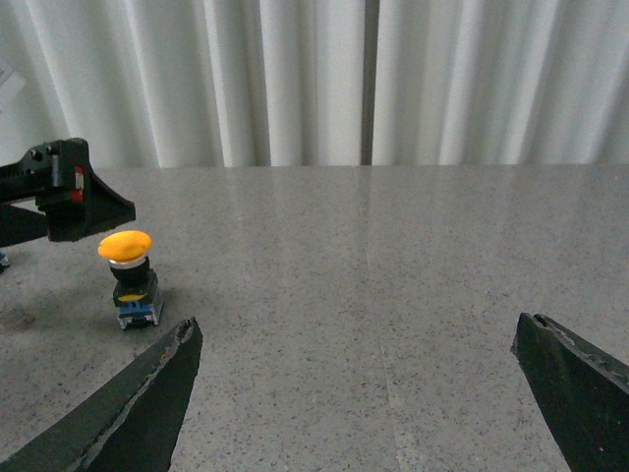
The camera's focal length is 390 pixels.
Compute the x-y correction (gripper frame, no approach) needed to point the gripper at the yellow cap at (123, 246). It's 6.2 inches to the left and 3.3 inches down in the gripper's frame.
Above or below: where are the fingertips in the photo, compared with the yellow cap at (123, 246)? In the photo, the fingertips are below the yellow cap at (123, 246).
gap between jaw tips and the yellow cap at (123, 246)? Estimated at 10.0 inches.
